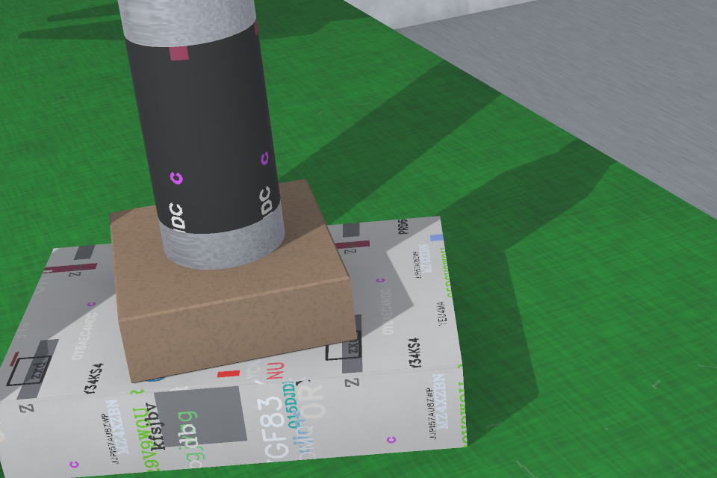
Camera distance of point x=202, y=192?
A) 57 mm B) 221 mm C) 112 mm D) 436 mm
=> D
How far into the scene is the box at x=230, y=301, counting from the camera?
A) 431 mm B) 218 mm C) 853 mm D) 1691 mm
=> A
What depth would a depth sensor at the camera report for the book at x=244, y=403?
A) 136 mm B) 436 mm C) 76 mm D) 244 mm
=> B
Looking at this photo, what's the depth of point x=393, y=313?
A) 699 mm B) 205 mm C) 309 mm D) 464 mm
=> D
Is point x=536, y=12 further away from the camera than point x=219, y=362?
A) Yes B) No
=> A
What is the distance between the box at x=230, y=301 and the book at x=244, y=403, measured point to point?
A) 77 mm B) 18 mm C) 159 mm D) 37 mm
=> D
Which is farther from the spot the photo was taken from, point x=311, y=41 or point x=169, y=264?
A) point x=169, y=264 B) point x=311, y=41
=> B
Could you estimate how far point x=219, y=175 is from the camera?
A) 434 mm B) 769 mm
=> A
